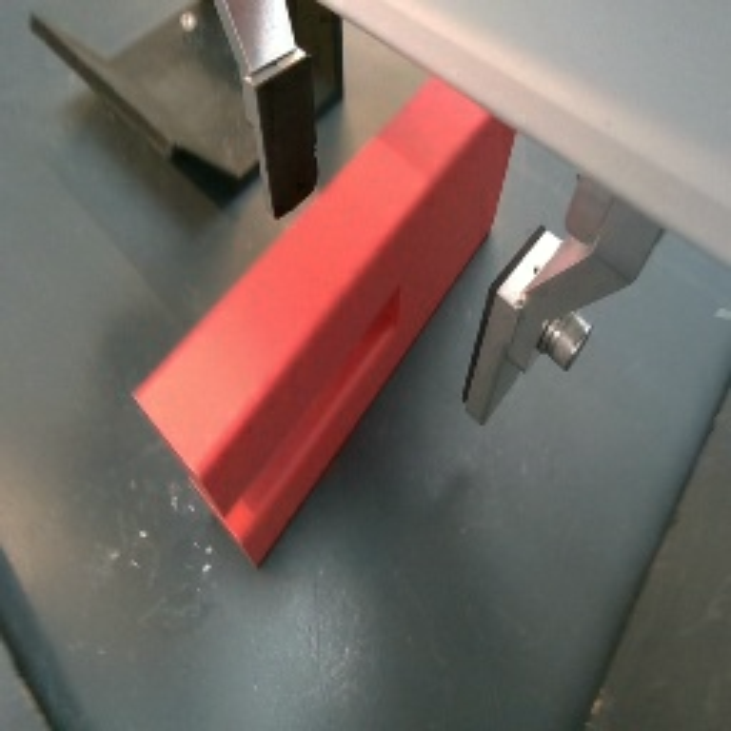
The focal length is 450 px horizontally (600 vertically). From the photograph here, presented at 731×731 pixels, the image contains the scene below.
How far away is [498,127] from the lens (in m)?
0.153

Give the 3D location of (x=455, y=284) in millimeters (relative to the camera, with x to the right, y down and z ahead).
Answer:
(43, -27, 195)

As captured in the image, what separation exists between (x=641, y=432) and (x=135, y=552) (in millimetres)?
184

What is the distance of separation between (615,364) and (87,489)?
20.4 cm

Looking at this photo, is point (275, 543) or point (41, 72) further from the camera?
point (41, 72)

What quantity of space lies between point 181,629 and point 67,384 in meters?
0.092

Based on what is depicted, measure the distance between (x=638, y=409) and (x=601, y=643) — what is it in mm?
69

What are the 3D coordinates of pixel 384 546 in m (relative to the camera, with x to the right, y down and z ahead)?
(0.009, 0.046, 0.150)

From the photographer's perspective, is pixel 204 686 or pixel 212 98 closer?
pixel 204 686

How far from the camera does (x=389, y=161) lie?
0.133m

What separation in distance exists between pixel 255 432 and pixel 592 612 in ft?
0.376

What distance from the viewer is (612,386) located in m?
0.172

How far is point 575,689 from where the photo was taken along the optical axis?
13.2 cm

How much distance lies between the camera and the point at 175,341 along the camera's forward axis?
0.609 ft

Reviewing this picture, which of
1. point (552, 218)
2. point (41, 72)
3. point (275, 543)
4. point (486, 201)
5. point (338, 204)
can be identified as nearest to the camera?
point (338, 204)

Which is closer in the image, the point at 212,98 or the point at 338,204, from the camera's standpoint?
the point at 338,204

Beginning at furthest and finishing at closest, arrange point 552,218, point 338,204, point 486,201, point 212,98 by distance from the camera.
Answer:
point 212,98 → point 552,218 → point 486,201 → point 338,204

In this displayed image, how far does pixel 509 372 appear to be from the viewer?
129mm

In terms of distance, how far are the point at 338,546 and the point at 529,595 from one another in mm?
63

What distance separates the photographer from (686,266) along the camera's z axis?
0.195 m

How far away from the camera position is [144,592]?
14.6cm

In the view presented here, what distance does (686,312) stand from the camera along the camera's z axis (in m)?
0.185

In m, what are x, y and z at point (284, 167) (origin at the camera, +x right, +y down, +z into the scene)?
(-0.027, -0.056, 0.166)
